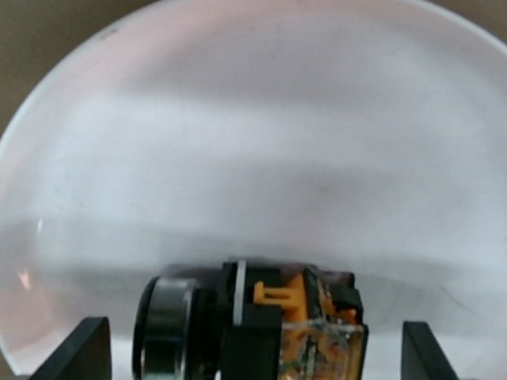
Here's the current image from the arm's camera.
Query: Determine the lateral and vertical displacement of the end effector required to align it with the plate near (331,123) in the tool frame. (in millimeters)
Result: right: 22mm and up: 70mm
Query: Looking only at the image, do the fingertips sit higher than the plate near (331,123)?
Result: no
